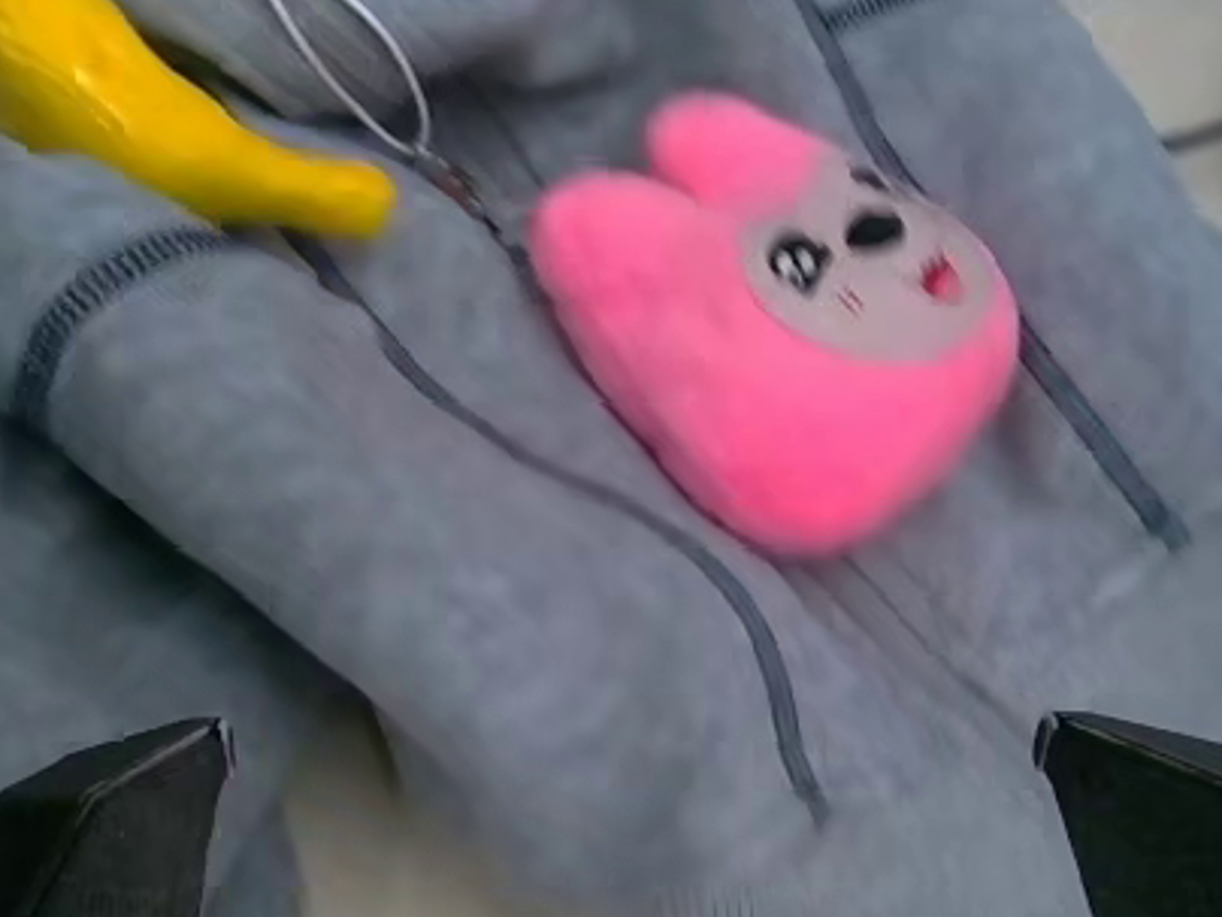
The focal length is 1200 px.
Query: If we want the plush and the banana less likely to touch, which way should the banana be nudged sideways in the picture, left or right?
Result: Left
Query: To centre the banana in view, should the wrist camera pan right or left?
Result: Left
